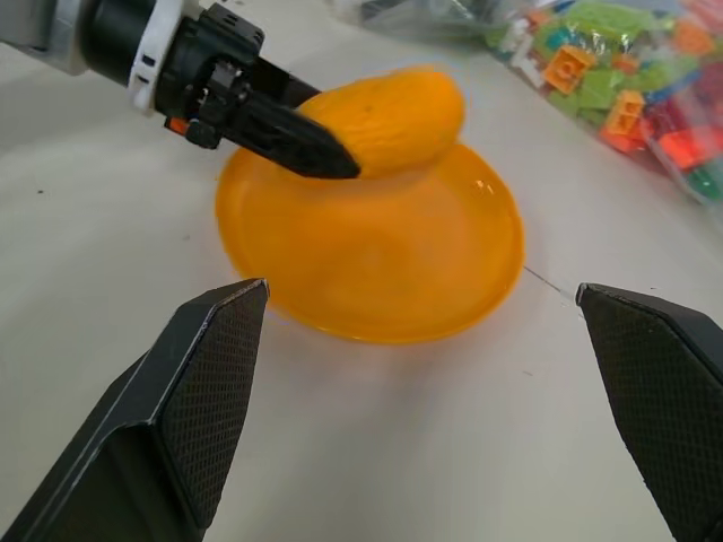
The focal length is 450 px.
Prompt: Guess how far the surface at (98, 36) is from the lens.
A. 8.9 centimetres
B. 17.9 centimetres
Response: B. 17.9 centimetres

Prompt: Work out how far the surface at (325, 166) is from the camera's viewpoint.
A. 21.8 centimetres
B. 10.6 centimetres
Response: A. 21.8 centimetres

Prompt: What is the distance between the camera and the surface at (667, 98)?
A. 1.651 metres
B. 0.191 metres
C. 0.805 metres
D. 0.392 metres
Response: D. 0.392 metres

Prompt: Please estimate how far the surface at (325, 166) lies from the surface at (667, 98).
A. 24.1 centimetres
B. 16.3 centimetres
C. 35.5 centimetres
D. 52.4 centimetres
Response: C. 35.5 centimetres

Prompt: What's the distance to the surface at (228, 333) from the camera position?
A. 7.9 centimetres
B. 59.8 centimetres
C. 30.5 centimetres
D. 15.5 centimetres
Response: A. 7.9 centimetres

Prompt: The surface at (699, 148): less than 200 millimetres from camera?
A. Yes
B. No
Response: B. No

